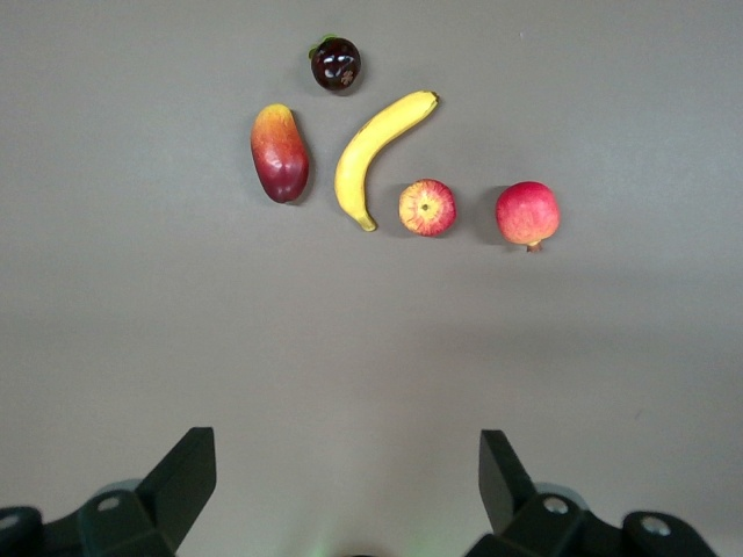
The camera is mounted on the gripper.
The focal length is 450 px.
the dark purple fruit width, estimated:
2.3 inches
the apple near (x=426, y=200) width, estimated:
2.7 inches
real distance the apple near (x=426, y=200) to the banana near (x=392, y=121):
4.3 inches
